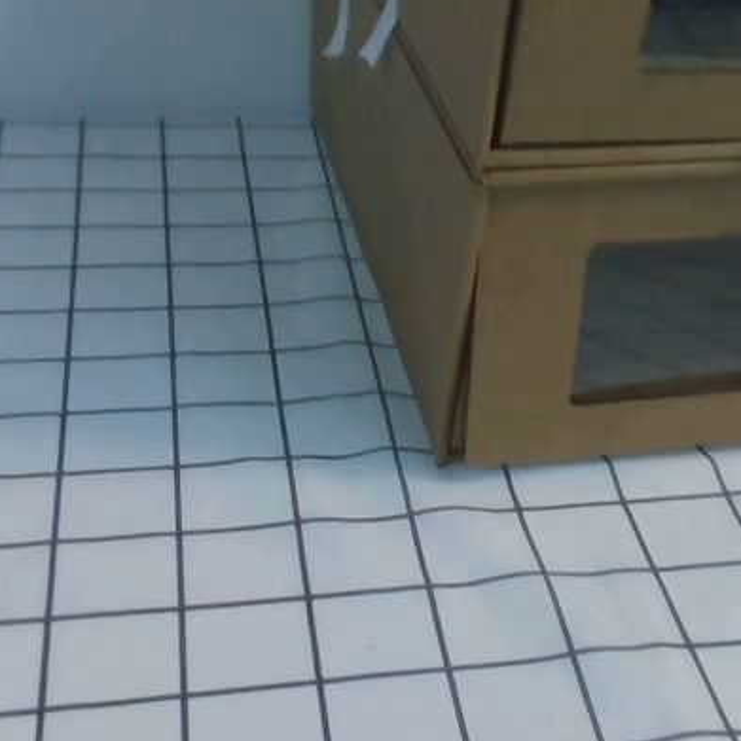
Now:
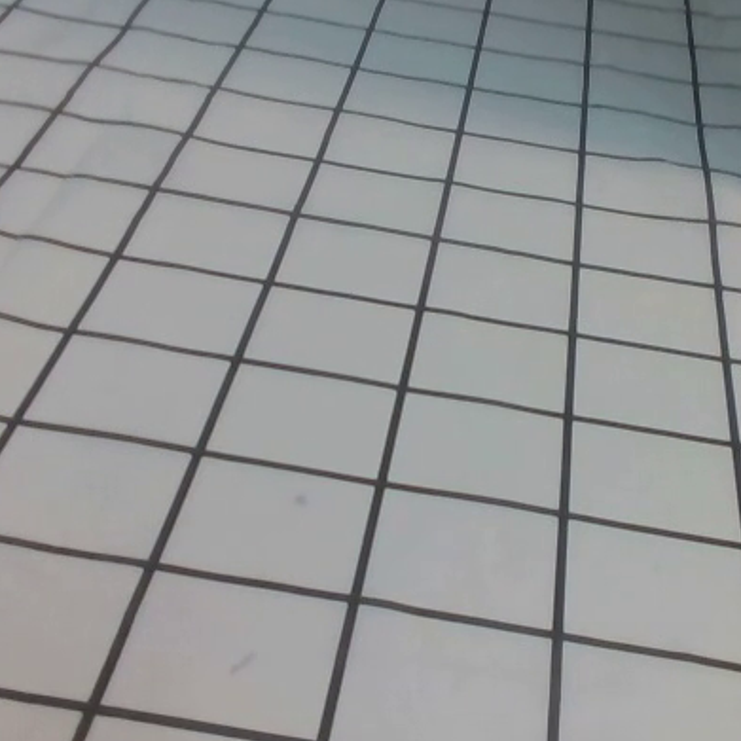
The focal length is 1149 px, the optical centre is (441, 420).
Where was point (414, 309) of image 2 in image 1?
[32, 714]
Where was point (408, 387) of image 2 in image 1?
out of view
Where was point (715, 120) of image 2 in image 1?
[293, 394]
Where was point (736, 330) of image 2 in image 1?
[325, 644]
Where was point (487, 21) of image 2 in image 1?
[71, 321]
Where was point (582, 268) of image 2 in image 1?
[187, 611]
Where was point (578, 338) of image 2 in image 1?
[187, 699]
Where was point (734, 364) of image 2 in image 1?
[326, 685]
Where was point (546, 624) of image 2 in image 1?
out of view
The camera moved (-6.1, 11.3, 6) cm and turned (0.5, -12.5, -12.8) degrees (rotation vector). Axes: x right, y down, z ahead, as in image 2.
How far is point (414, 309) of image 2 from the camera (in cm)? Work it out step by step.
Match in image 1: (32, 714)
Lens distortion: small
Without the rotation = (32, 714) rotated by (-0.5, 12.5, 12.8) degrees = (244, 642)
Shift in y = 642 − 309 = 333 px
Pixels from centre = 642 − 420 = 222 px
Depth = (focal length × move down − pixels from centre × move ahead) ÷ shift = (1149 × 11.3 − 222 × 6) ÷ 333 = (12983.7 − 1332) ÷ 333 = 11651.7 ÷ 333 = 35.0 cm
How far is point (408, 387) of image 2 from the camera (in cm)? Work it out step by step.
Match in image 1: out of view, so can't triangulate
Depth by eye ≈ 32.5 cm
